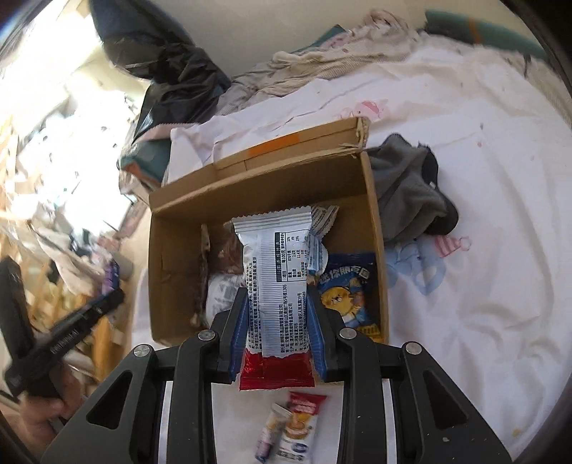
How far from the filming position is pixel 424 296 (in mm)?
202

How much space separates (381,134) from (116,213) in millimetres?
2823

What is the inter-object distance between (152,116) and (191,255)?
0.558m

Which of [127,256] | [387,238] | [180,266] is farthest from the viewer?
[127,256]

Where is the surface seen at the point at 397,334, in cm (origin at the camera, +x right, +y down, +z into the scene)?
(13.1, 10.6, 19.7)

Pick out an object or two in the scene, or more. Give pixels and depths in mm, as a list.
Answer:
- blue bear packet (352, 289): 208 mm

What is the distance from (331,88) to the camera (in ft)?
1.814

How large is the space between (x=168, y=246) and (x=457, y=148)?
18.80 inches

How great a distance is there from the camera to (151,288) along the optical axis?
257mm

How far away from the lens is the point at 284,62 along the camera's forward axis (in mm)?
852

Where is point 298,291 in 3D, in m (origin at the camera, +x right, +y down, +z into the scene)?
(0.011, 0.028, 0.113)

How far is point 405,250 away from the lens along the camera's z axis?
24.4cm

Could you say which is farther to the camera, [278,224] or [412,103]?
[412,103]

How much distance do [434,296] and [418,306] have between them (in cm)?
2.3

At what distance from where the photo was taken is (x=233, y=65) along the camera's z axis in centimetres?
116.1

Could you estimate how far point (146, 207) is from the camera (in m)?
2.064

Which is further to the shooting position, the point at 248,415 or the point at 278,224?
the point at 248,415

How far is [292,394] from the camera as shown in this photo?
207 mm
